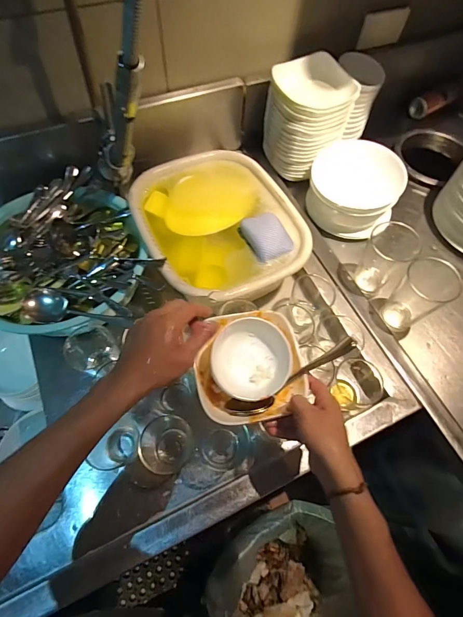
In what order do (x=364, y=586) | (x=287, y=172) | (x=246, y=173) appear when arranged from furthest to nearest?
(x=287, y=172) > (x=246, y=173) > (x=364, y=586)

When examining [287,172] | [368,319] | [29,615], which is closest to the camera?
[29,615]

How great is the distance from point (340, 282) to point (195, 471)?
0.44 m

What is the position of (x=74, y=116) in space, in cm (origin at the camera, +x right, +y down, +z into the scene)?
(-30.3, -37.1, 65.4)

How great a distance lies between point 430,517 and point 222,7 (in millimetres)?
1321

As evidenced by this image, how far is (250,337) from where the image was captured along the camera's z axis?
492 millimetres

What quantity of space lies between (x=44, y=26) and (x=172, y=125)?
0.27 meters

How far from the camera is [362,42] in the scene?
2.569ft

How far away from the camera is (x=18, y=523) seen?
29.1cm

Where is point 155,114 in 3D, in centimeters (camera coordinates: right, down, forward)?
(-15.8, -40.4, 70.4)

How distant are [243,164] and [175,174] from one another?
0.473 feet

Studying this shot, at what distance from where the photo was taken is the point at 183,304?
0.41m

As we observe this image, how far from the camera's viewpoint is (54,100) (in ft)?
2.04

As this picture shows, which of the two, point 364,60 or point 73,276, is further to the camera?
point 364,60

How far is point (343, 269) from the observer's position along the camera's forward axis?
0.69 metres

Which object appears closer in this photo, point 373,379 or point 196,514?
point 196,514

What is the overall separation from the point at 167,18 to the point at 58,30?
0.605 feet

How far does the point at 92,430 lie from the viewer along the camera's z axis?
1.114ft

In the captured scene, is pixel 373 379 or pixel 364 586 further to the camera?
pixel 373 379

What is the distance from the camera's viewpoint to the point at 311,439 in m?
0.39

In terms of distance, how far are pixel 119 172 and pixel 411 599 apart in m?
0.72

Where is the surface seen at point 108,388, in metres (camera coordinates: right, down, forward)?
(-0.130, 0.084, 0.359)

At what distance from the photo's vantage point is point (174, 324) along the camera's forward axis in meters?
0.39
